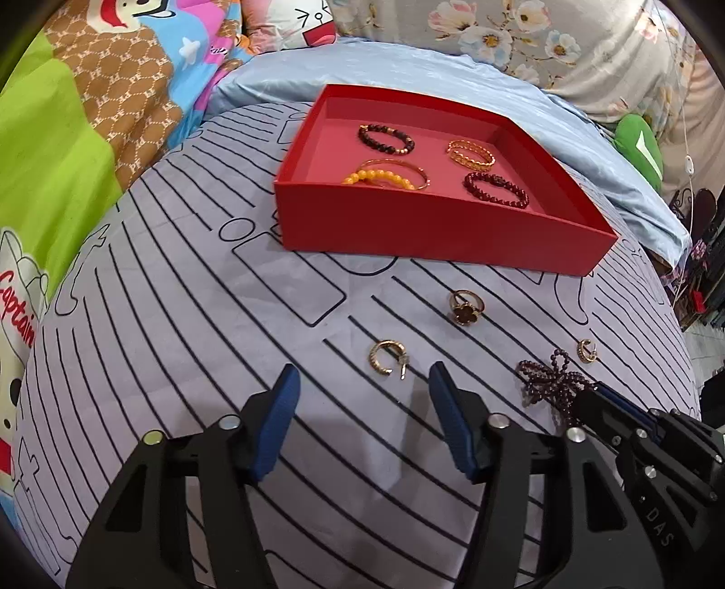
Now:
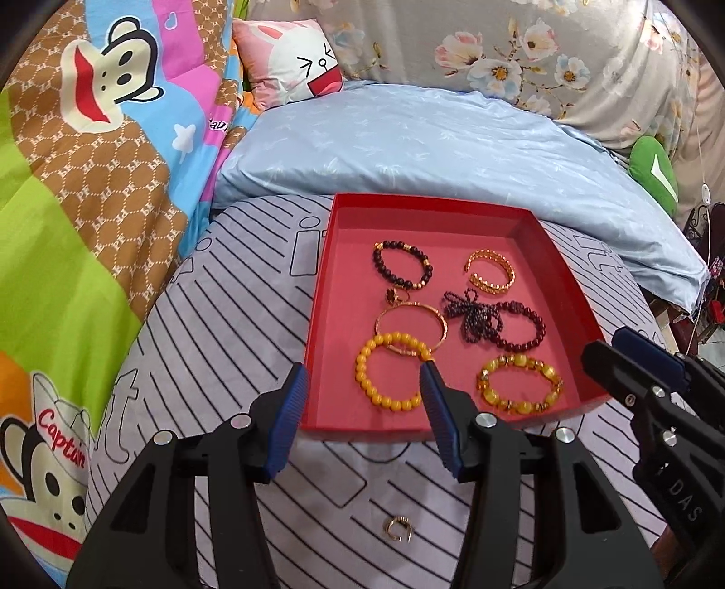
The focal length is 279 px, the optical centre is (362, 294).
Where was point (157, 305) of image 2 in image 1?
[142, 176]
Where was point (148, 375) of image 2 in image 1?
[120, 224]
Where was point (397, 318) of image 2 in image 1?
[380, 167]
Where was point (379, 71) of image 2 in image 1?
[372, 30]
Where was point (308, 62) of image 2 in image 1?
[305, 14]
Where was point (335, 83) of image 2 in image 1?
[329, 36]
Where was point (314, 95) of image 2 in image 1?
[307, 45]
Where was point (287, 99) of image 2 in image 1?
[282, 46]
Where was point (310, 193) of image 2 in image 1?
[300, 101]
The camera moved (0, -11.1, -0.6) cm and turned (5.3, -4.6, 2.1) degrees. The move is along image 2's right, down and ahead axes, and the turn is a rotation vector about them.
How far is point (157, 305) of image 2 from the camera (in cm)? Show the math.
In image 1: (142, 176)
Lens distortion: too large to triangulate
Depth ≈ 24.8 cm
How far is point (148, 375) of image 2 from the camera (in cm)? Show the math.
In image 1: (120, 224)
Lens distortion: too large to triangulate
Depth ≈ 19.4 cm
